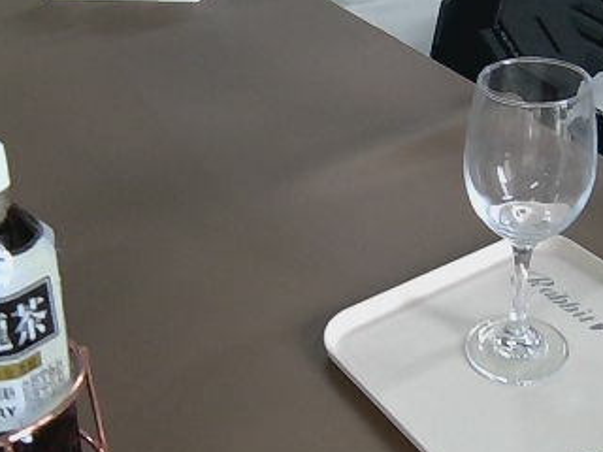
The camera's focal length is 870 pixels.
In camera coordinates, pixel 357,315 has a depth of 619 millimeters.
Looking at pixel 340,400 and pixel 462,76, the camera sits closer to pixel 340,400.
When pixel 36,419 and pixel 423,345 are compared by camera distance, the farther is pixel 423,345.
